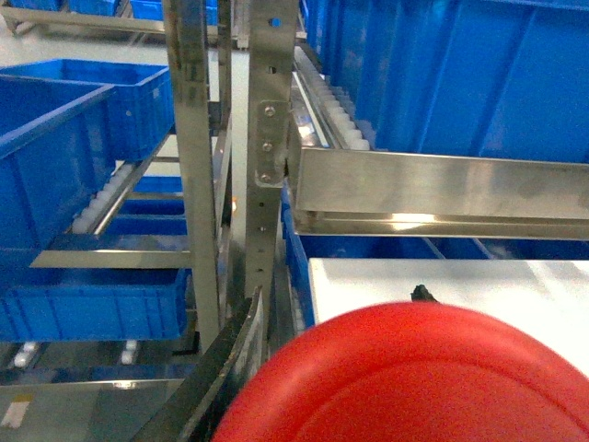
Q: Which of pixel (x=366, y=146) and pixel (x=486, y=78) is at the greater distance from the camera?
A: It's pixel (x=366, y=146).
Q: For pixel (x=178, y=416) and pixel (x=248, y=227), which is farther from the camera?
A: It's pixel (x=248, y=227).
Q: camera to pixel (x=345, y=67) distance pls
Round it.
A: Approximately 56 centimetres.
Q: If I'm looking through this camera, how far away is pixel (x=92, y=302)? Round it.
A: Depth: 80 centimetres.
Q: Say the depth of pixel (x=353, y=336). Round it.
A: Close to 6 centimetres.
